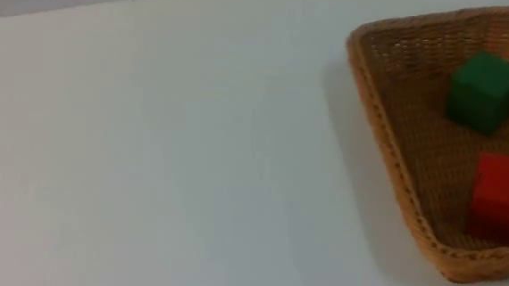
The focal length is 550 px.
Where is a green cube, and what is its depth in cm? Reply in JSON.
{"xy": [483, 96], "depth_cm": 49.0}
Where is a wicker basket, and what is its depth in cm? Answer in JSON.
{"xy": [404, 59], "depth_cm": 57.1}
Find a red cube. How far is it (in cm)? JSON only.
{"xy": [506, 213], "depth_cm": 41.3}
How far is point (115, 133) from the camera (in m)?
0.563
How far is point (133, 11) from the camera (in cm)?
70.5
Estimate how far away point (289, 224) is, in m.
0.479
